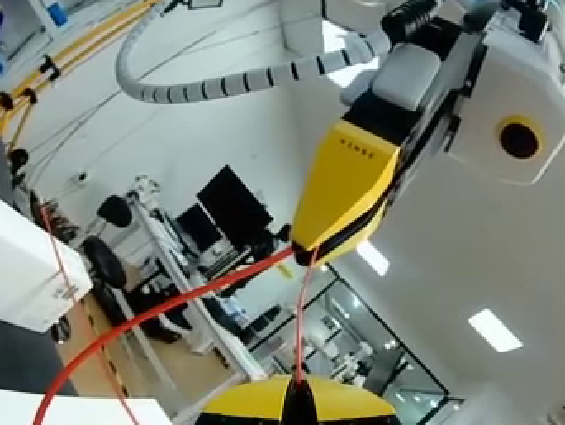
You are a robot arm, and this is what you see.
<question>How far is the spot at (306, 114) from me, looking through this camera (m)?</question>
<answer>3.85 metres</answer>
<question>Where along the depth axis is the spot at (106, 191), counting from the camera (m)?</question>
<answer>2.89 metres</answer>
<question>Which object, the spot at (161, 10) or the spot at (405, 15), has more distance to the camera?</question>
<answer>The spot at (161, 10)</answer>
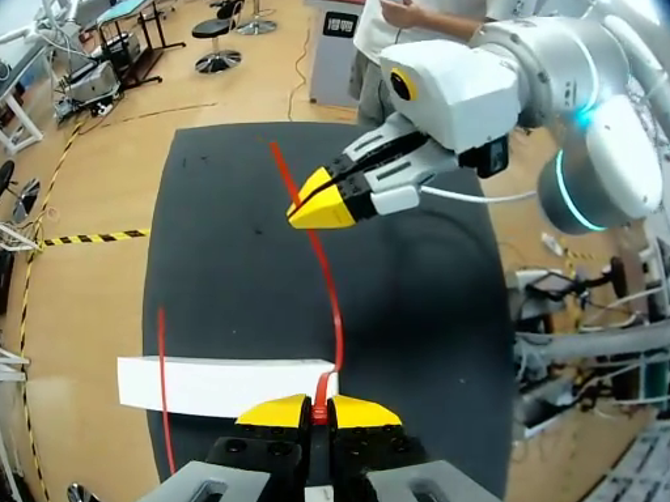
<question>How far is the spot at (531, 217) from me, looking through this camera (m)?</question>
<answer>1.67 metres</answer>
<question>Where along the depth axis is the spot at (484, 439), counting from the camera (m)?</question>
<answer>0.39 metres</answer>
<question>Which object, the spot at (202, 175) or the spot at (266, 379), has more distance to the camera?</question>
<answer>The spot at (202, 175)</answer>
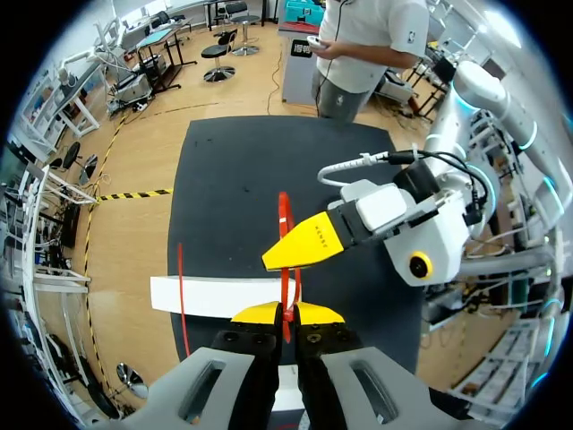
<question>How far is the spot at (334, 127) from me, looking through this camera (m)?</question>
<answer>0.54 metres</answer>
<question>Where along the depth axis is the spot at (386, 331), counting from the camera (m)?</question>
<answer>0.40 metres</answer>
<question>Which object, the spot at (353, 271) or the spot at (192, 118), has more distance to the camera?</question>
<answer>The spot at (192, 118)</answer>
